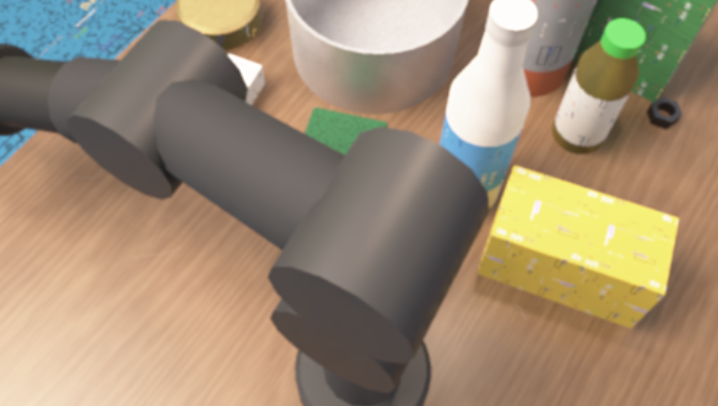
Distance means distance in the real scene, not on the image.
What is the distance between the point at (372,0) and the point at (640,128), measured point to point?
about 11.8 inches
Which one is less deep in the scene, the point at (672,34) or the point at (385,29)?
the point at (672,34)
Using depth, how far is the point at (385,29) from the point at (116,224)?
about 13.0 inches
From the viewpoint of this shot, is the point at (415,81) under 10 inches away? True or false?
false
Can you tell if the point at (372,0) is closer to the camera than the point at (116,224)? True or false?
false
